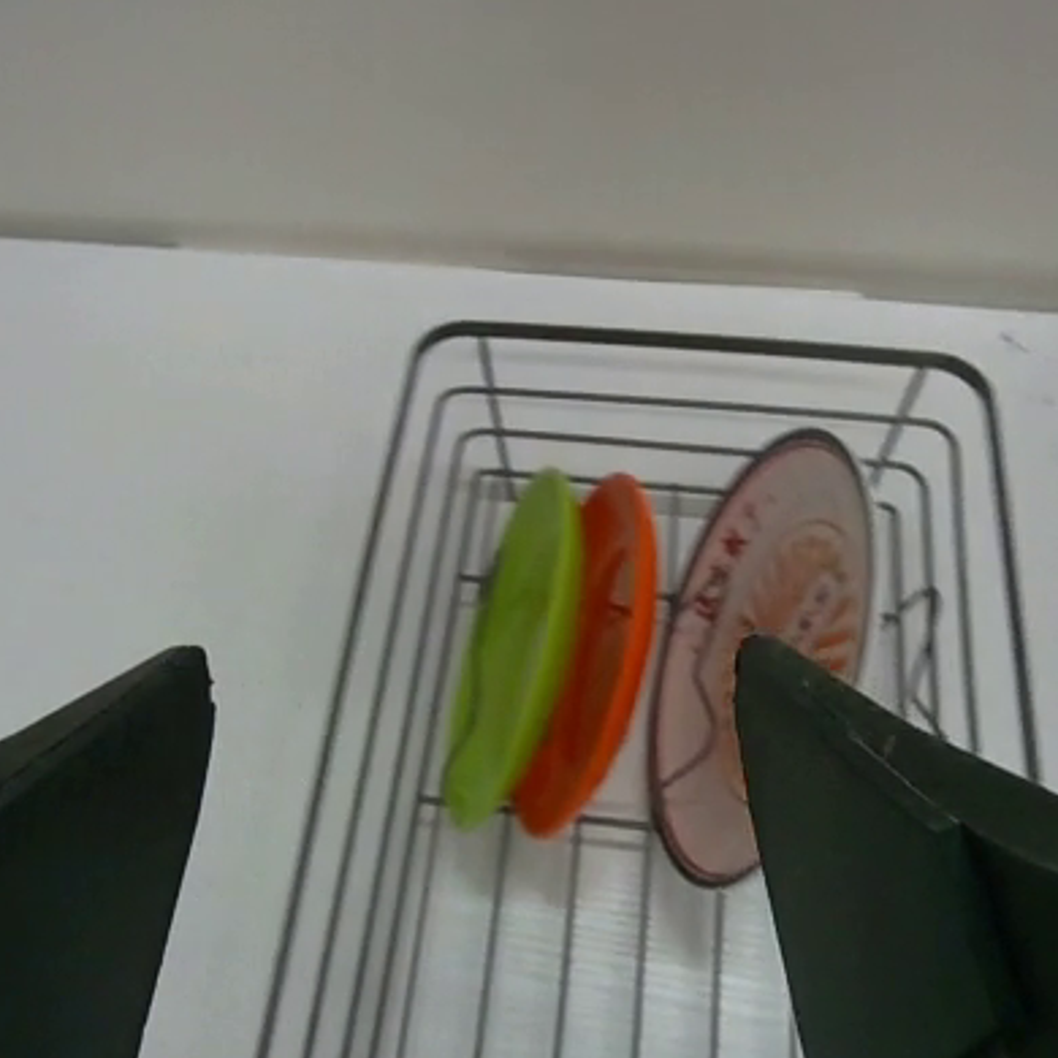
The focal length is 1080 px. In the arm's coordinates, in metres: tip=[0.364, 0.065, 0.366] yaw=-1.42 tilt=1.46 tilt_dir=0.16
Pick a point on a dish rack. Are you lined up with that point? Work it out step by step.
Dish rack: pixel (495, 994)
Spot straight below the gripper: (555, 1036)
Offset right in the picture ≈ -0.025 m
Offset up in the picture ≈ 0.016 m
Picture right, in the arm's axes = (cos(yaw), sin(yaw)) = (cos(-1.42), sin(-1.42)) = (0.150, -0.989)
Picture up, in the arm's axes = (-sin(yaw), cos(yaw)) = (0.989, 0.150)
Move = offset right × picture right + offset up × picture up = -0.025 × (0.150, -0.989) + 0.016 × (0.989, 0.150) = (0.012, 0.027) m
Goal = tip + move = (0.364, 0.065) + (0.012, 0.027) = (0.376, 0.092) m
Length of the move = √(0.012² + 0.027²) = 0.030 m
Lined up (within 0.02 m)? 0.030 ≥ 0.02, so no
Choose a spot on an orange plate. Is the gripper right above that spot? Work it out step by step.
Orange plate: pixel (617, 611)
Spot straight below the gripper: (555, 1036)
Offset right in the picture ≈ 0.030 m
Offset up in the picture ≈ 0.121 m
Picture right, in the arm's axes = (cos(yaw), sin(yaw)) = (cos(-1.42), sin(-1.42)) = (0.150, -0.989)
Picture up, in the arm's axes = (-sin(yaw), cos(yaw)) = (0.989, 0.150)
Move = offset right × picture right + offset up × picture up = 0.030 × (0.150, -0.989) + 0.121 × (0.989, 0.150) = (0.124, -0.012) m
Goal = tip + move = (0.364, 0.065) + (0.124, -0.012) = (0.488, 0.053) m
Length of the move = √(0.124² + (-0.012)²) = 0.125 m
Lined up (within 0.02 m)? 0.125 ≥ 0.02, so no
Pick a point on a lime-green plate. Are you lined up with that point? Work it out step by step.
Lime-green plate: pixel (524, 625)
Spot straight below the gripper: (555, 1036)
Offset right in the picture ≈ -0.003 m
Offset up in the picture ≈ 0.124 m
Picture right, in the arm's axes = (cos(yaw), sin(yaw)) = (cos(-1.42), sin(-1.42)) = (0.150, -0.989)
Picture up, in the arm's axes = (-sin(yaw), cos(yaw)) = (0.989, 0.150)
Move = offset right × picture right + offset up × picture up = -0.003 × (0.150, -0.989) + 0.124 × (0.989, 0.150) = (0.122, 0.022) m
Goal = tip + move = (0.364, 0.065) + (0.122, 0.022) = (0.486, 0.087) m
Length of the move = √(0.122² + 0.022²) = 0.124 m
Lined up (within 0.02 m)? 0.124 ≥ 0.02, so no
